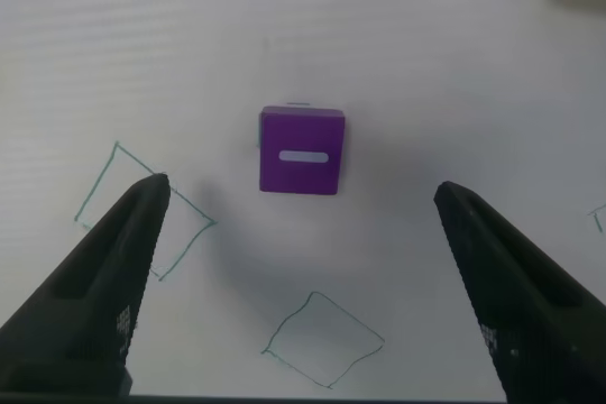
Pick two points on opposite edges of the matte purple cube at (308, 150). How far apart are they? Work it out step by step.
True size ≈ 2.9 cm
Edge pixels: (261, 148), (341, 152)
Size in the image = √((341 - 261)² + (152 - 148)²) = 80 px
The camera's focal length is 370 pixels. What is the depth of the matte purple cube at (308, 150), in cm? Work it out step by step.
Depth = focal length · true size / size in the image = 370 · 2.9 / 80 = 13.4 cm
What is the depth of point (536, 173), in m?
0.147
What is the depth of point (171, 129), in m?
0.146
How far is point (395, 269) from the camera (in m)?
0.169
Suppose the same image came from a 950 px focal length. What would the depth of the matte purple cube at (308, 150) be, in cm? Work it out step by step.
Depth = focal length · true size / size in the image = 950 · 2.9 / 80 = 34.4 cm
